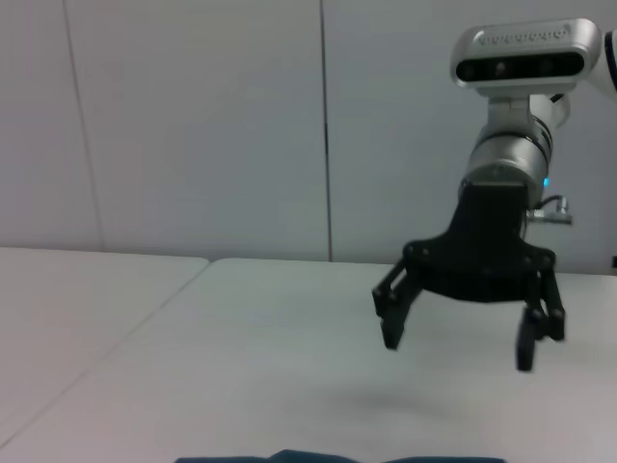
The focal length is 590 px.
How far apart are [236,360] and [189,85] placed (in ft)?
1.51

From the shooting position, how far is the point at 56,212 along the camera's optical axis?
1.00 meters

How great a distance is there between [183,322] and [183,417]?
0.20 meters

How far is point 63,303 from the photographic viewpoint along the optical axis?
78.0 centimetres

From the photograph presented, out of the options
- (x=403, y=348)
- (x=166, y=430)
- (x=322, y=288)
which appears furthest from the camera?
(x=322, y=288)

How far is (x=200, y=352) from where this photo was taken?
0.63 m

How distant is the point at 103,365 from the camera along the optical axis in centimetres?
61.4

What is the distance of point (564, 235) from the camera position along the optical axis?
0.81 m

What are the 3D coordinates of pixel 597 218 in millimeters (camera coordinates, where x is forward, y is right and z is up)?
(792, 394, 22)

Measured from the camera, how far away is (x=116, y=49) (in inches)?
35.30

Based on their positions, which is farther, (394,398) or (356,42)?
(356,42)

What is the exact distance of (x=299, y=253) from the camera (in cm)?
91.6

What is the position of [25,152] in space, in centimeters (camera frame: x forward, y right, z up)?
(97.6, -45.5, 13.6)

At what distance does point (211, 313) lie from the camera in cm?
72.6

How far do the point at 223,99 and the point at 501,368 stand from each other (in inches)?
21.64

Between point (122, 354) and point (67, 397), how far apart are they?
0.09 meters

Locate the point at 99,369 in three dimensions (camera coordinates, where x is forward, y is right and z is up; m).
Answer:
(0.605, -0.207, -0.138)

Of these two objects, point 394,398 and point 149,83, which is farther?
point 149,83

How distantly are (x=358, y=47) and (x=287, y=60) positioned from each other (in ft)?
0.34

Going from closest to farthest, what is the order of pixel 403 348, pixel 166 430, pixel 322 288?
pixel 166 430
pixel 403 348
pixel 322 288

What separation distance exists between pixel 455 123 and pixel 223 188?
36.1 centimetres

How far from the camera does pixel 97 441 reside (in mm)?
492

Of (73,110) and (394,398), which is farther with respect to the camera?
(73,110)
